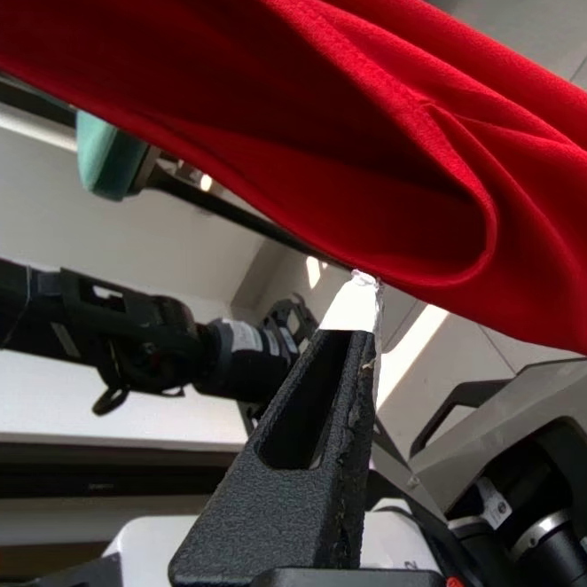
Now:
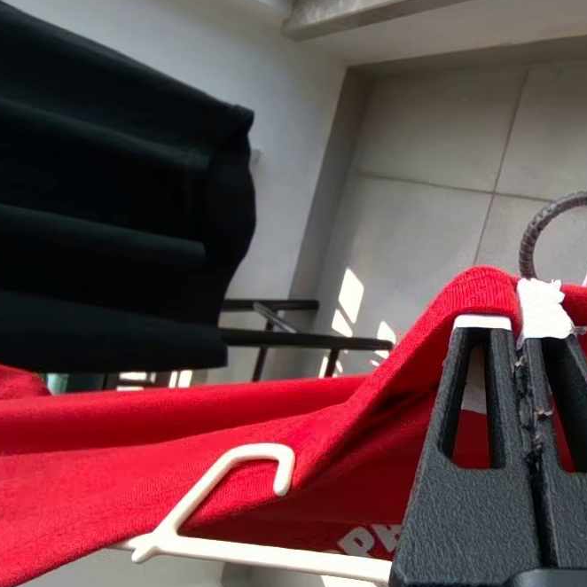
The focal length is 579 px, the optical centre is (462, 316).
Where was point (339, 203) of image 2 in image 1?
out of view
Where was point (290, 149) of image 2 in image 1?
out of view
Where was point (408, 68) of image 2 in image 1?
out of view
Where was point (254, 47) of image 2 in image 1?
out of view
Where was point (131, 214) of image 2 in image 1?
out of view
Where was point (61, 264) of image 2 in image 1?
out of view
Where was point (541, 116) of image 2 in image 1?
out of view
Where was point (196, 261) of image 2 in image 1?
out of view
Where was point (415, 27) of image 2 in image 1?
out of view
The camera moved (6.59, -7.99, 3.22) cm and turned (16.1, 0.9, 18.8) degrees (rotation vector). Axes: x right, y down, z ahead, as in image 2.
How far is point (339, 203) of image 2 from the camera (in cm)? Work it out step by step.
Same point in image 1: out of view, so can't triangulate
Depth ≈ 162.4 cm
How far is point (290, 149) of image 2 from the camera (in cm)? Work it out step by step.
Same point in image 1: out of view, so can't triangulate
Depth ≈ 148.6 cm
